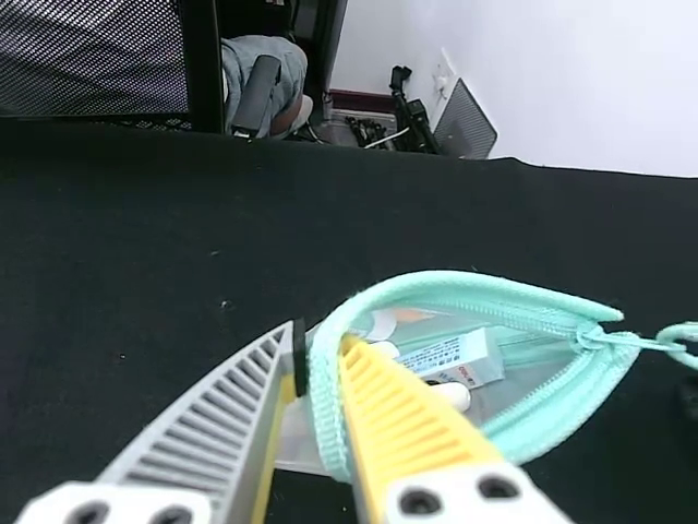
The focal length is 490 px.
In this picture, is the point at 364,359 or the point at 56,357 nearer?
the point at 364,359

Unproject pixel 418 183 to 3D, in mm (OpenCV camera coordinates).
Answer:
(57, -51, 349)

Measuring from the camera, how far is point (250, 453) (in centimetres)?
9.0

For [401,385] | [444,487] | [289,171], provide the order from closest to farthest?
[444,487] → [401,385] → [289,171]

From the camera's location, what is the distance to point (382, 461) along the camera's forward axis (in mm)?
85

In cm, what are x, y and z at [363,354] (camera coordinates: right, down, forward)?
(0.6, 2.3, 11.8)

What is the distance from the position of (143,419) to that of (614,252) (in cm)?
32.2

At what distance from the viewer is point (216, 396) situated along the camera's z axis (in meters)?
0.102

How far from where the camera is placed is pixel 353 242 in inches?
12.55

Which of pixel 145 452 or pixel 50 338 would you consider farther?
pixel 50 338

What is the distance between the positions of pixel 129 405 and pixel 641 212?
374mm

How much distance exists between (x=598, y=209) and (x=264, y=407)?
1.136ft

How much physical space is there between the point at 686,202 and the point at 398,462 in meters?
0.413

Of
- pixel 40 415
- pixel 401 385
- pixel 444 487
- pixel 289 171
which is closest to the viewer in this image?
pixel 444 487

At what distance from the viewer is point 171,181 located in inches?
12.50

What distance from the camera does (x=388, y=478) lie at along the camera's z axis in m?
0.080

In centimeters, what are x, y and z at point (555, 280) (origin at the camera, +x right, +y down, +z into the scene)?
(14.5, 1.6, 33.1)

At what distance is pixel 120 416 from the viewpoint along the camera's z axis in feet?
0.808

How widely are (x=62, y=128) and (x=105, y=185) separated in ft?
0.173

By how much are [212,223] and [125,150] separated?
0.078 meters

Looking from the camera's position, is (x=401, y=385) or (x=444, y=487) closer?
(x=444, y=487)

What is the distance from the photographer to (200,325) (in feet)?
0.898

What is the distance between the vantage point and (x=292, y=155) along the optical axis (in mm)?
344
